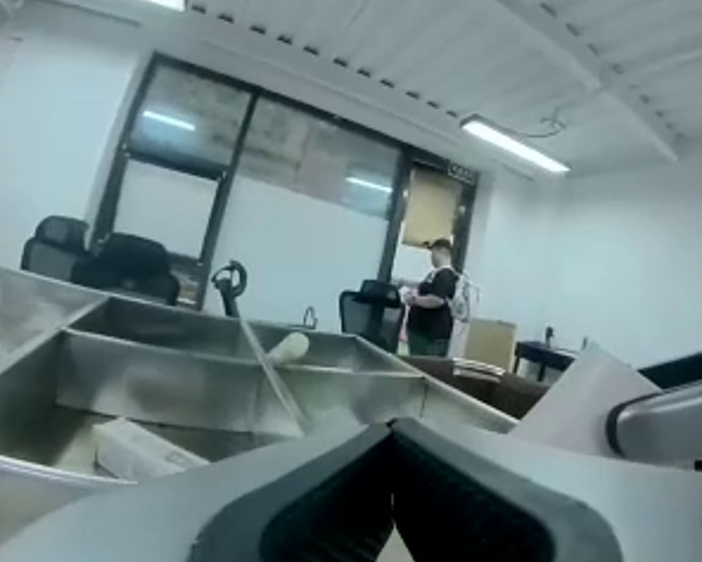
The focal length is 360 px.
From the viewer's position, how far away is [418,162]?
11.221ft

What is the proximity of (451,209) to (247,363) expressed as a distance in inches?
139.21

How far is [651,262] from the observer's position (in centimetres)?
257.7

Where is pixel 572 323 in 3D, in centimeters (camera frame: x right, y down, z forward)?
(222.2, 48.8, 326.4)

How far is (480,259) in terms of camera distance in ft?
11.733

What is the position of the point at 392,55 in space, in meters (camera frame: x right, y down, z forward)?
(0.301, -1.716, 2.383)

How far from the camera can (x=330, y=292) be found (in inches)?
129.47

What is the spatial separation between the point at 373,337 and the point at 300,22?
7.684 feet

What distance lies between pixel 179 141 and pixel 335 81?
1.414 meters

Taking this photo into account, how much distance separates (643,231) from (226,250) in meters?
3.732

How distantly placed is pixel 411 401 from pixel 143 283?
4.995ft

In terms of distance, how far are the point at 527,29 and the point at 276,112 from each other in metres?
2.189

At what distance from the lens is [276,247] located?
3092mm

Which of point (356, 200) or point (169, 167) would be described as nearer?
point (169, 167)

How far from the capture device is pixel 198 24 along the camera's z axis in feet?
7.374

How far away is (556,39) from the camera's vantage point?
1549 mm

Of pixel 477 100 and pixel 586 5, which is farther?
pixel 477 100

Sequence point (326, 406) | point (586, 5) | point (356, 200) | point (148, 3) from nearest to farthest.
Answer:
point (326, 406) → point (586, 5) → point (148, 3) → point (356, 200)

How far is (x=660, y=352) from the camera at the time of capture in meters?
2.427

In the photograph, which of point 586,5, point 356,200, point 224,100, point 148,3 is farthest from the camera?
point 356,200

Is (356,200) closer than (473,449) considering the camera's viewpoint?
No

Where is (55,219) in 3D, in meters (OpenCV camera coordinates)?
(-1.555, -0.271, 1.589)

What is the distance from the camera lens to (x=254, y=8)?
2113 mm
